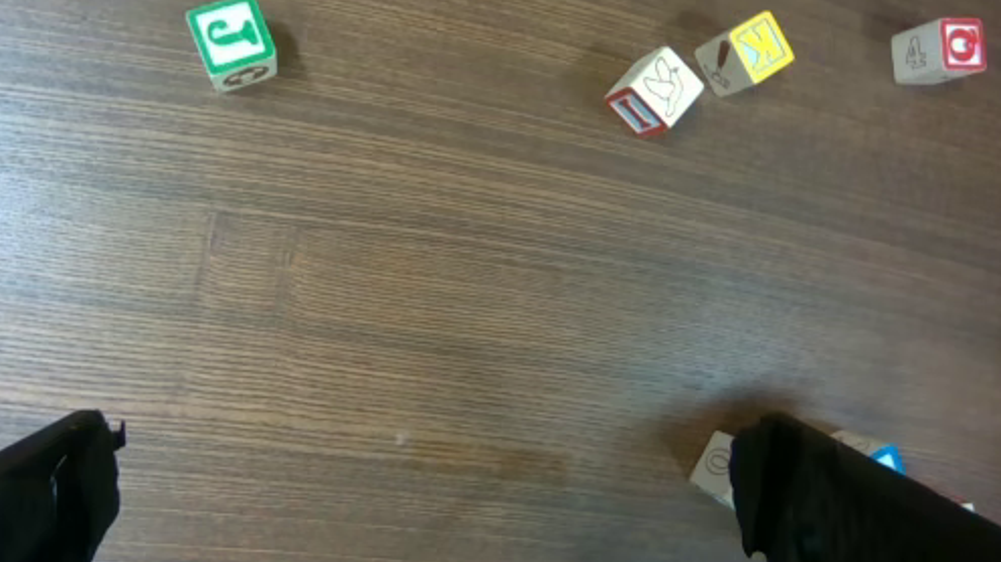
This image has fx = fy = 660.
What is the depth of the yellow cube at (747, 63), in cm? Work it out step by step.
Physical span ≈ 3.1 cm
Opposite edges: (730, 31), (759, 84)
Span in pixels = √((759 - 730)² + (84 - 31)²) = 60 px
Distance from the camera = focal length × physical span / span in pixels = 660 × 3.1 / 60 = 34.1 cm
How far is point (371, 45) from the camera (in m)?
0.321
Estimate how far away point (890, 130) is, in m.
0.385
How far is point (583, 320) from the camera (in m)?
0.334
